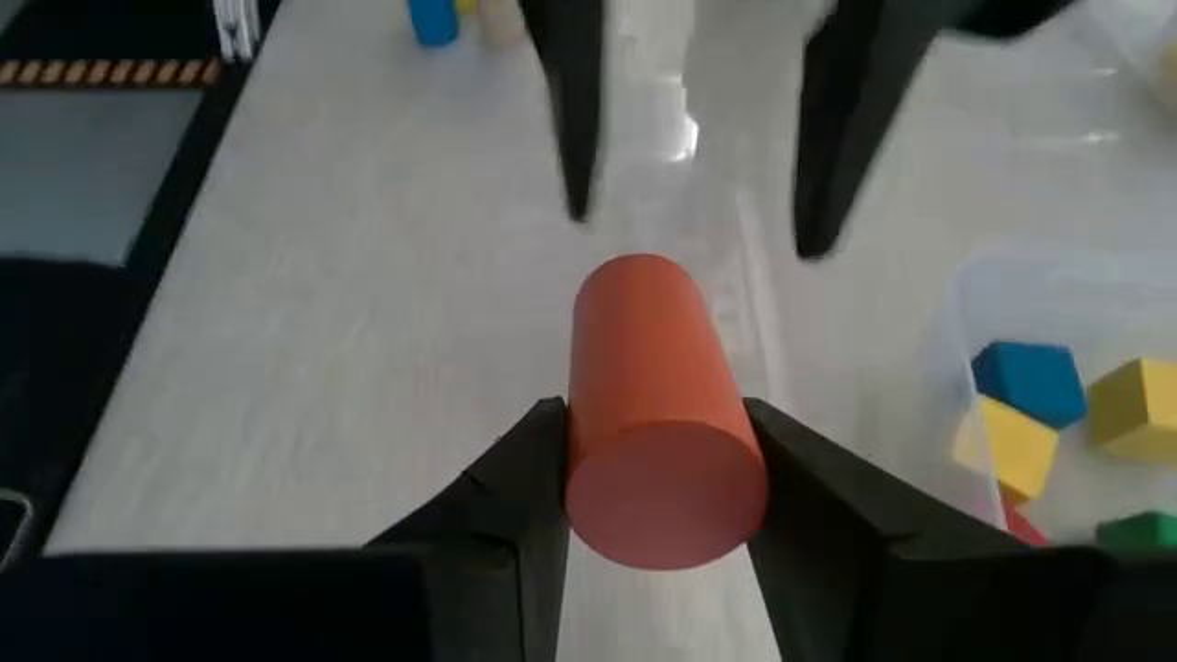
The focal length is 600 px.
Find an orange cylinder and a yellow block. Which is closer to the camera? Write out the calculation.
Orange cylinder: at (668, 480), depth ≈ 8.2 cm
Yellow block: at (1133, 394), depth ≈ 23.3 cm
Depths: 8.2 < 23.3
Closer: orange cylinder
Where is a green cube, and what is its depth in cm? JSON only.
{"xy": [1142, 532], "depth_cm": 20.7}
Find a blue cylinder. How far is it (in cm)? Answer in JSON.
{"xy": [438, 28], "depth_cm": 38.7}
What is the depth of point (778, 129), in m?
0.348
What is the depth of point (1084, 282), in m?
0.235
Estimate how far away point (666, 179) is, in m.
0.331
